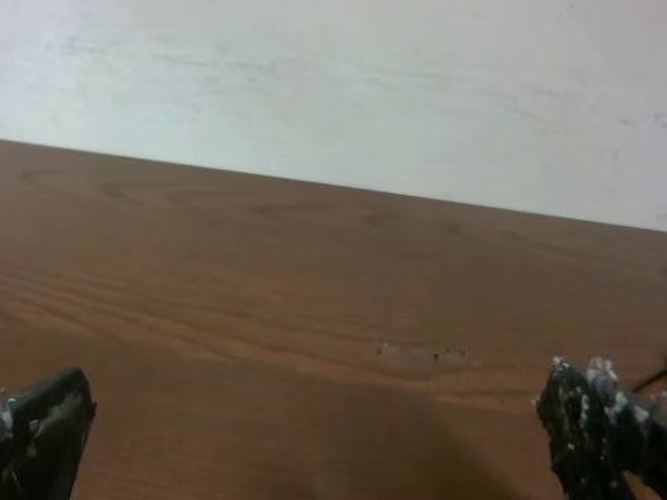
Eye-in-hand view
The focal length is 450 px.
Who's farther from the camera here, the point at [556, 235] or the point at [594, 290]? I think the point at [556, 235].
What is the distance between the point at [224, 384] and the point at [594, 290], measured point to point (mm)? It comes to 372 mm.
What distance is the point at [224, 384] from the camera at (mm)? About 312 mm.
Tell me the distance from the camera to the point at [373, 279]. Report lengths in mm. Around 440 mm.
Work out how far the point at [192, 303] is from the point at [556, 235]. Report lengths in mm. That's roughly 433 mm.
